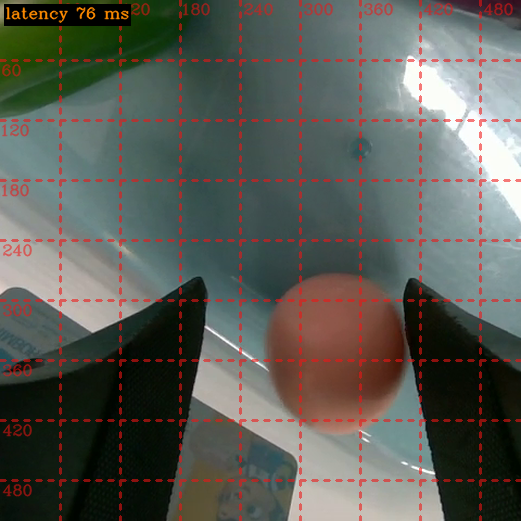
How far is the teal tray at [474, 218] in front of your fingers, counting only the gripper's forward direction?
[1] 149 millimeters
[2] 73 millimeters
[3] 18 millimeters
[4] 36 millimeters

3

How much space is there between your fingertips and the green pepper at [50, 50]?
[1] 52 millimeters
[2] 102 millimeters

2

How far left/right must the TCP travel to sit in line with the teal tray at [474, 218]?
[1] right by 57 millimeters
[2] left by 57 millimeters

1

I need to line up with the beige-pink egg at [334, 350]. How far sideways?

right by 10 millimeters

